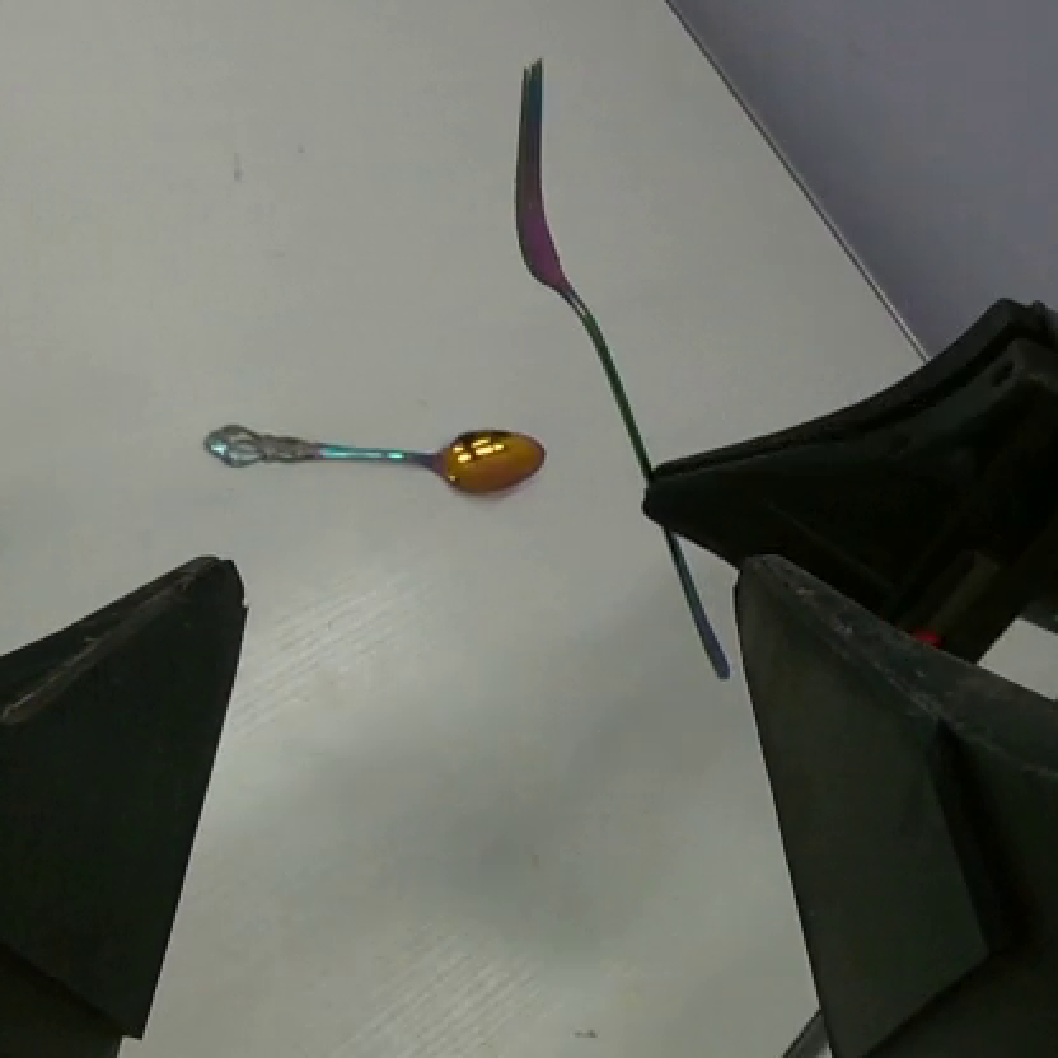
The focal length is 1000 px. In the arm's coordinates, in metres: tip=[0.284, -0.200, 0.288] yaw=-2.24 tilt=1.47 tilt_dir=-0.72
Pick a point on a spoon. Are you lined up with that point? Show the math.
Spoon: at (481, 461)
Going straight down, the gripper lands at: (153, 878)
Offset right in the picture: about 0.116 m
Offset up in the picture: about 0.201 m
Picture right, in the arm's axes = (cos(yaw), sin(yaw)) = (cos(-2.24), sin(-2.24)) = (-0.620, -0.784)
Picture up, in the arm's axes = (-sin(yaw), cos(yaw)) = (0.784, -0.620)
Move = offset right * picture right + offset up * picture up = 0.116 * (-0.620, -0.784) + 0.201 * (0.784, -0.620) = (0.086, -0.216) m
Goal = tip + move = (0.284, -0.200) + (0.086, -0.216) = (0.370, -0.416) m
Distance to move = sqrt(0.086^2 + (-0.216)^2) = 0.232 m
Lined up (within 0.02 m)? 0.232 >= 0.02, so no
